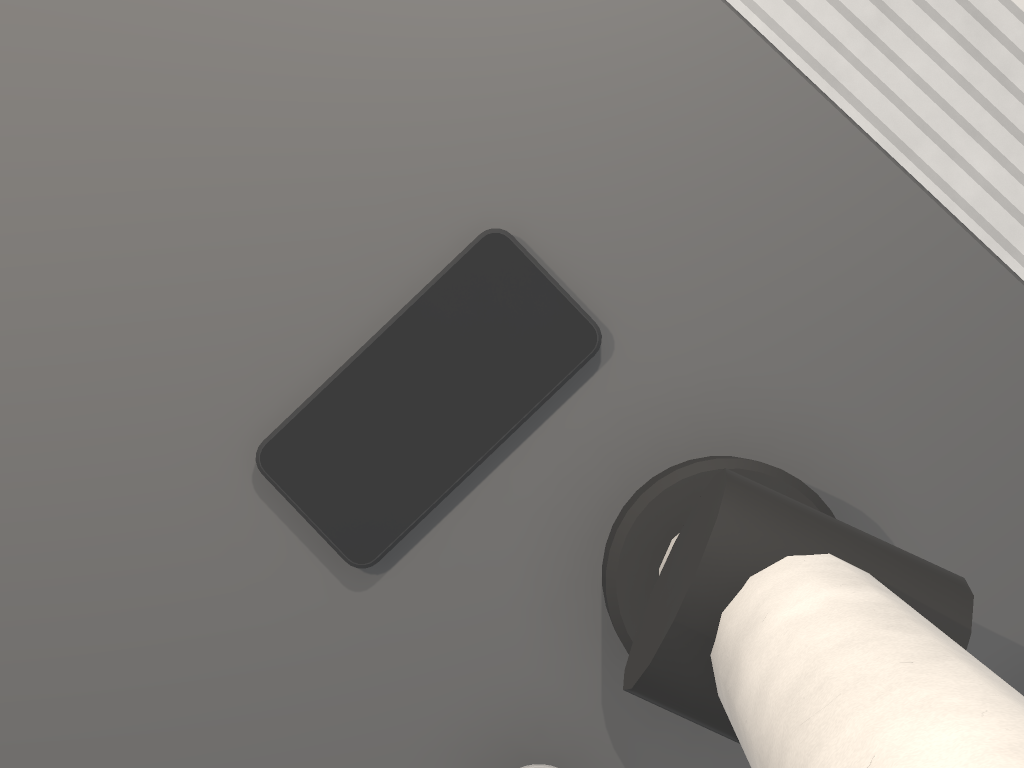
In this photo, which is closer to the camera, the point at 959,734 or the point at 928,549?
the point at 959,734

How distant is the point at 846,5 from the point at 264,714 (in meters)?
0.970

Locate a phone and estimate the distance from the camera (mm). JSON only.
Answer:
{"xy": [428, 398], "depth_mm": 696}

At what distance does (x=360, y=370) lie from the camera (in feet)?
2.282

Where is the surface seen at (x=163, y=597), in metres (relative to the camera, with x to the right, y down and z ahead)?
(-0.145, 0.089, 0.703)

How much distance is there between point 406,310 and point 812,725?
38.5 cm

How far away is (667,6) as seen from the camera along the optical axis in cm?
70.6

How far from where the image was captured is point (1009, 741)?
0.277 m

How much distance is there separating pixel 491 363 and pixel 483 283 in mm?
33

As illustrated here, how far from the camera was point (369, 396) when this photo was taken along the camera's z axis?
2.282 ft

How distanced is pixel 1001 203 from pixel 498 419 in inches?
35.06

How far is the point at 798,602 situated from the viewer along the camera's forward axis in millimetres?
430

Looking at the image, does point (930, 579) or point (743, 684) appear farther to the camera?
point (930, 579)

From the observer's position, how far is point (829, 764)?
313 millimetres

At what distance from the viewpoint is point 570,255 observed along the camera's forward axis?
27.74 inches

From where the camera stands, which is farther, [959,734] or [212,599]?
[212,599]

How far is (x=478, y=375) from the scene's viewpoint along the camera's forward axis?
69.6 centimetres

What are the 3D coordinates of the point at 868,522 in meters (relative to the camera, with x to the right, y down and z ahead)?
(0.148, 0.058, 0.704)
